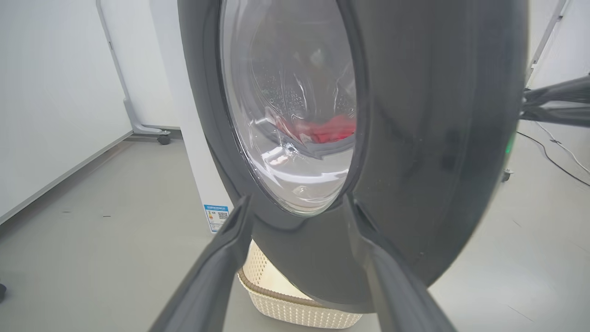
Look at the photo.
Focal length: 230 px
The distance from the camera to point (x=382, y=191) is 12 cm.
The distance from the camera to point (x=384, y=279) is 7 cm.
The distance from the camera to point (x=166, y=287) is 53 cm.
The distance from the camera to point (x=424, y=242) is 12 cm.
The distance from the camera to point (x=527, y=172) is 96 cm.
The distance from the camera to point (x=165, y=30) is 37 cm.
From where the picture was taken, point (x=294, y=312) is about 38 cm away.
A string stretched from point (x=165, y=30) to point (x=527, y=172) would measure 139 cm.
